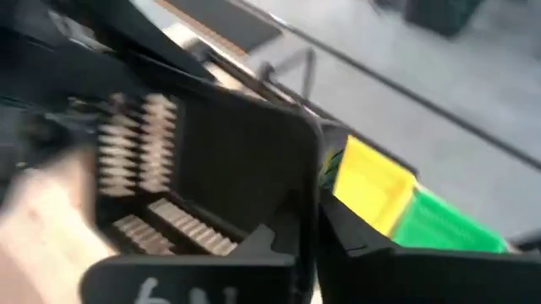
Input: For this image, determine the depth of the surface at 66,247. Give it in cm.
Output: 41.4 cm
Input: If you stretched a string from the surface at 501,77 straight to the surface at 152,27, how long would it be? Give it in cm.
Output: 264.0 cm
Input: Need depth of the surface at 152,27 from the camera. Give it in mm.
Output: 129 mm
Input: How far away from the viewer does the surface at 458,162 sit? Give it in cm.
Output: 157.6 cm
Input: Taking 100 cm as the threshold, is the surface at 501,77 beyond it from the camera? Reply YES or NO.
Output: YES
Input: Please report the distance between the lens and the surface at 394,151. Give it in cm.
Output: 159.7 cm
